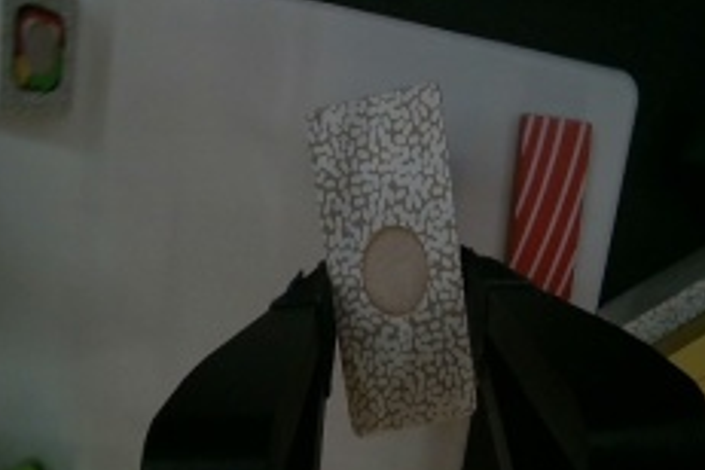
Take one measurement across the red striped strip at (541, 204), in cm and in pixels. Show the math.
Actual span: about 2.6 cm
Edges: (514, 201), (581, 209)
Apparent span = sqrt((581 - 514)^2 + (209 - 201)^2) = 67 px
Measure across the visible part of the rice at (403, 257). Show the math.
Actual span: about 3.5 cm
Edges: (326, 267), (459, 250)
Apparent span = sqrt((459 - 326)^2 + (267 - 250)^2) = 134 px
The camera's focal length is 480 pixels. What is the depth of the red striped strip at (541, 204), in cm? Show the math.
Depth = focal length * actual span / apparent span = 480 * 2.6 / 67 = 18.6 cm
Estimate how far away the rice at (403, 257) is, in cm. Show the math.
Depth = focal length * actual span / apparent span = 480 * 3.5 / 134 = 12.5 cm
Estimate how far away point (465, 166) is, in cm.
19.8
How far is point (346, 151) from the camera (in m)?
0.125
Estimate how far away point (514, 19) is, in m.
0.191
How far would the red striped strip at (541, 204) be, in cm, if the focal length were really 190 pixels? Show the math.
Depth = focal length * actual span / apparent span = 190 * 2.6 / 67 = 7.4 cm
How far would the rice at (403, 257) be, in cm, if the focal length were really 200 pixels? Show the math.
Depth = focal length * actual span / apparent span = 200 * 3.5 / 134 = 5.2 cm
